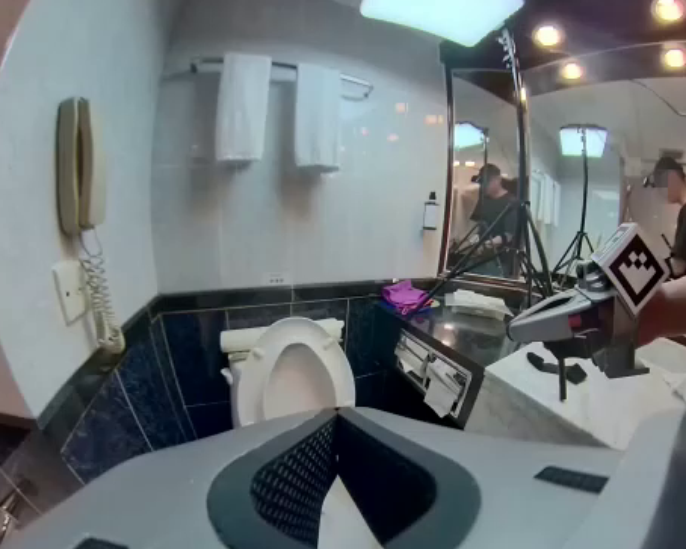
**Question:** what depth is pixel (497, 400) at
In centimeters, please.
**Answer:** Roughly 45.3 centimeters

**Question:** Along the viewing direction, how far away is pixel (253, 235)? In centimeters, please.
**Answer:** Roughly 71.9 centimeters

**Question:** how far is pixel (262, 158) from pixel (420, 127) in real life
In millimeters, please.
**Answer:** Roughly 687 millimeters

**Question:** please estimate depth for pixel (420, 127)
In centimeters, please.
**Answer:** Roughly 89.5 centimeters

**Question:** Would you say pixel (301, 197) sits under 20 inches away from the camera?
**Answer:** No

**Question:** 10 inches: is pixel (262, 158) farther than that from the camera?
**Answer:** Yes

